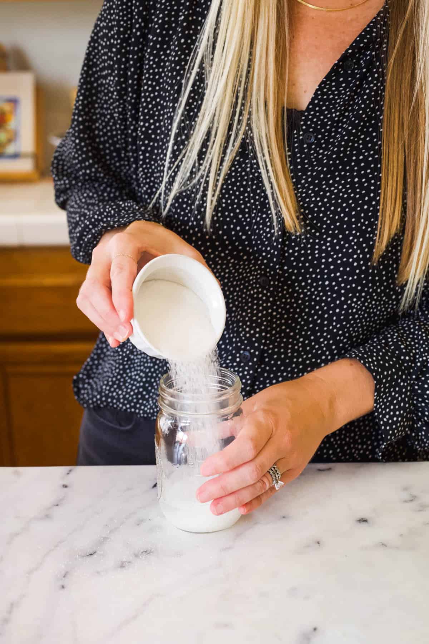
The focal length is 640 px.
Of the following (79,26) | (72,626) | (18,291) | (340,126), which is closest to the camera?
(72,626)

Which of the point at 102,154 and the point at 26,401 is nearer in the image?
the point at 102,154

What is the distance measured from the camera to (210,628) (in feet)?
1.60

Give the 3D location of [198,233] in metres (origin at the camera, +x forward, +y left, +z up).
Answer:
(0.89, 0.02, 0.12)

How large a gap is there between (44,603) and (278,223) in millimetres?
534

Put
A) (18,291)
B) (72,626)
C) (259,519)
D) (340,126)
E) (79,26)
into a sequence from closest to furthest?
1. (72,626)
2. (259,519)
3. (340,126)
4. (18,291)
5. (79,26)

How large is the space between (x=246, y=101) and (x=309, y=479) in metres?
0.49

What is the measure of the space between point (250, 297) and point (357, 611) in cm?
45

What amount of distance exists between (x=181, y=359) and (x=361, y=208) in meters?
0.35

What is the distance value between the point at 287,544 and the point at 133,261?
31 centimetres

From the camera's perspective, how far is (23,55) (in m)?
2.04

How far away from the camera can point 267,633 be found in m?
0.49

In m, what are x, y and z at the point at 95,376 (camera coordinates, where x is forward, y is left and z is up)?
(1.03, 0.19, -0.09)

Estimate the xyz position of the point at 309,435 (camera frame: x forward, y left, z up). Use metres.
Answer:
(0.70, -0.10, -0.12)

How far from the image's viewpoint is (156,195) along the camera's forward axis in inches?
35.7

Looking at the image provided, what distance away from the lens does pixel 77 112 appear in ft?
3.15

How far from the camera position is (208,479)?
674 mm

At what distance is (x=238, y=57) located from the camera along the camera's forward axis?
0.82 metres

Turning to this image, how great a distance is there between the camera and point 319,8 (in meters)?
0.87

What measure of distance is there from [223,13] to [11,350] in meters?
1.10

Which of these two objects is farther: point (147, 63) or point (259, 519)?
point (147, 63)

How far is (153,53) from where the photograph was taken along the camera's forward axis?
89cm

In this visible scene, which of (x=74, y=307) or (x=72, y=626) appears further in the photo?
(x=74, y=307)
